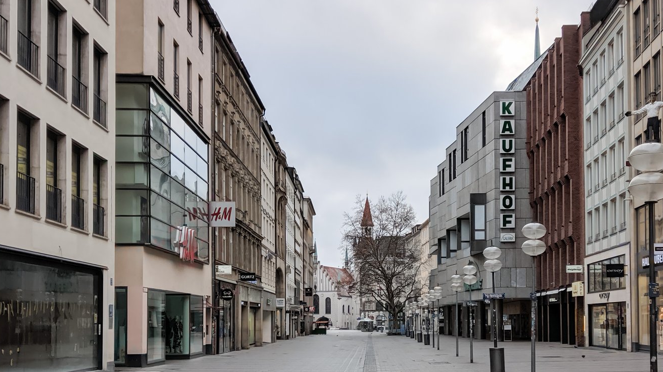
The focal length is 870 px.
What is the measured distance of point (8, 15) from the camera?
20.2 m

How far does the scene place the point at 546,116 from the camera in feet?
196

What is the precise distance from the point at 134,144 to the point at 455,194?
53.0 metres

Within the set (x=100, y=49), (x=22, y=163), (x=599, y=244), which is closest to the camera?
(x=22, y=163)

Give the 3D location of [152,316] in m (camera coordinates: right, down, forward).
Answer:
(-6.14, 4.49, 30.10)

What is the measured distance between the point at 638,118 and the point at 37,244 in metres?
29.1

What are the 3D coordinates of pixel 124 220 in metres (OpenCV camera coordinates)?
(-6.77, 1.15, 28.84)

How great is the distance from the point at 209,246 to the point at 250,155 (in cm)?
1775

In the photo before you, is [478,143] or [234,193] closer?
[234,193]

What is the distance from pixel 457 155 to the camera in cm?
7953

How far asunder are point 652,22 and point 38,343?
29356mm

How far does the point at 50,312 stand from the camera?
22.2m

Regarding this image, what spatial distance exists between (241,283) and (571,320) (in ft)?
68.7

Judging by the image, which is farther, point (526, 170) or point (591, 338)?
point (526, 170)

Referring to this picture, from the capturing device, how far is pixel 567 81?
5464cm

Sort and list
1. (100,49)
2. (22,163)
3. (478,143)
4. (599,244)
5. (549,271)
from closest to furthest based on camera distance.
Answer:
(22,163)
(100,49)
(599,244)
(549,271)
(478,143)

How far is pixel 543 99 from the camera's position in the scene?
60.8 metres

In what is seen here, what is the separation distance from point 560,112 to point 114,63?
35.3 m

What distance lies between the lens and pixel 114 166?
90.9 feet

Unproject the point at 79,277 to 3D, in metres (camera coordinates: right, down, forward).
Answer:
(-7.01, 2.55, 24.54)

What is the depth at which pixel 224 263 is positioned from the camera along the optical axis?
43237mm

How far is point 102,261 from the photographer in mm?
26136

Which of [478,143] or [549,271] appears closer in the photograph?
[549,271]
